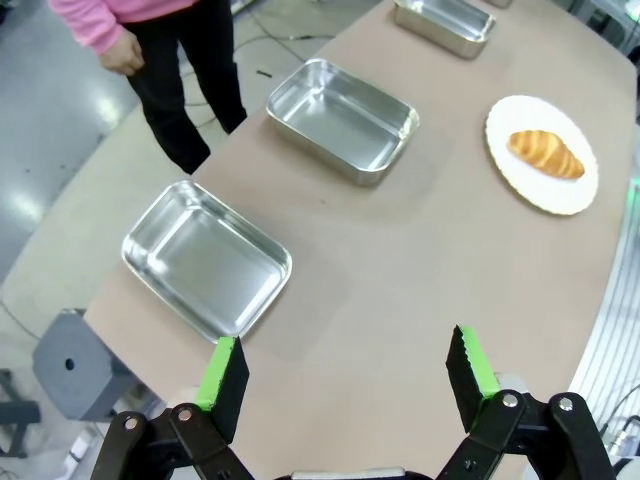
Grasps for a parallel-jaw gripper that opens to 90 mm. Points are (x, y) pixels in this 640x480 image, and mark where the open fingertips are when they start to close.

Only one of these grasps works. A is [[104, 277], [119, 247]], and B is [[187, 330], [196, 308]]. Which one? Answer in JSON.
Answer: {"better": "B", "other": "misses"}

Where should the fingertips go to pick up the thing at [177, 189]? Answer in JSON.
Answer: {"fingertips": [[154, 308], [170, 277]]}

